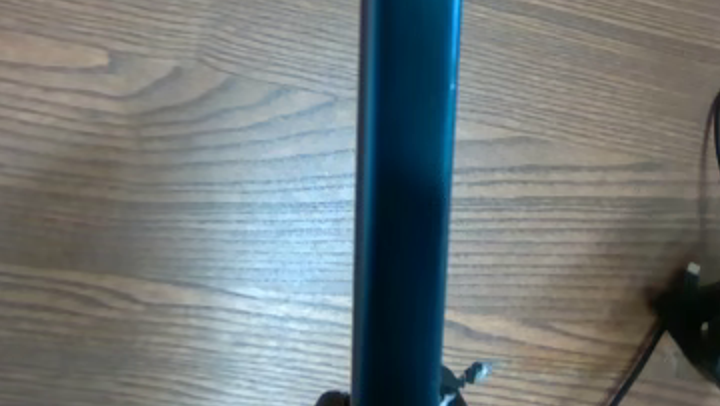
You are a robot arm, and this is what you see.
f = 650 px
- the spot at pixel 467,285 depth (from camera): 16.1 inches
- lens-to-spot at pixel 107,297 distance: 13.8 inches
- sensor-to-spot at pixel 271,79 distance: 15.2 inches
- lens-to-spot at pixel 299,279 distance: 15.0 inches
- measured depth of the spot at pixel 101,369: 13.7 inches
- range to the spot at pixel 105,231: 13.9 inches
